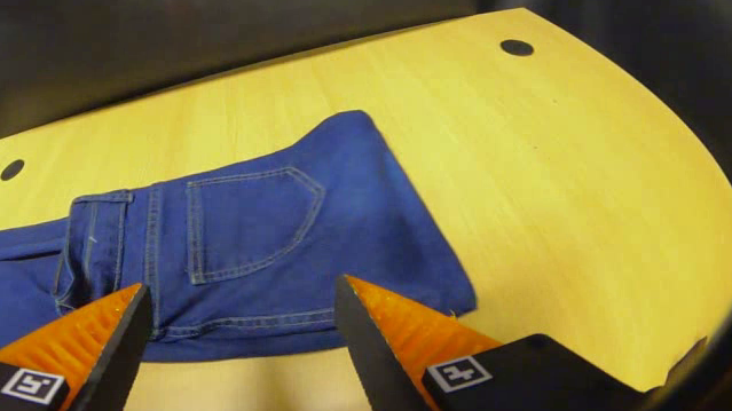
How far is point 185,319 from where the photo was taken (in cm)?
24.3

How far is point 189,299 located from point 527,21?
70.7cm

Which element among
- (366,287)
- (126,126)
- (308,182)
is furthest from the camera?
(126,126)

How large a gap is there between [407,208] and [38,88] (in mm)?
599

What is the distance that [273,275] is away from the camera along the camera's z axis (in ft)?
0.870

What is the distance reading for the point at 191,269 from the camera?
265mm

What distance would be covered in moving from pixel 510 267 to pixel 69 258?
15.38 inches

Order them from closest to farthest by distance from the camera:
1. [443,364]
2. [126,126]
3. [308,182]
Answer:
[443,364] → [308,182] → [126,126]

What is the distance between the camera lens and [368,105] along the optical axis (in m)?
0.456

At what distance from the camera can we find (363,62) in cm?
51.9

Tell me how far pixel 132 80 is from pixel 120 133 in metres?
0.102

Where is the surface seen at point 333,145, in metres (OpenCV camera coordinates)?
(-0.030, -0.064, 0.346)

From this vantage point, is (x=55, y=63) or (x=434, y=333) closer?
(x=434, y=333)

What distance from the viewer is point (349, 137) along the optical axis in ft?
1.143

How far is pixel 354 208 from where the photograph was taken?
0.965 ft

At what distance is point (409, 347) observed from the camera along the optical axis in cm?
11.0

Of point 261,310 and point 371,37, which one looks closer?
point 261,310

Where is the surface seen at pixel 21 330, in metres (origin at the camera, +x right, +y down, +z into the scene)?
(-0.302, 0.167, 0.219)

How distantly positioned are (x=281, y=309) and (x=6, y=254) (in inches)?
13.73

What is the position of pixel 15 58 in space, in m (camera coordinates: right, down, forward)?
(-0.529, -0.240, 0.325)

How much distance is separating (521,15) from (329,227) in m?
0.608

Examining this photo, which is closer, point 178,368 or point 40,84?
point 178,368

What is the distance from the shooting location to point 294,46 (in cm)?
51.9
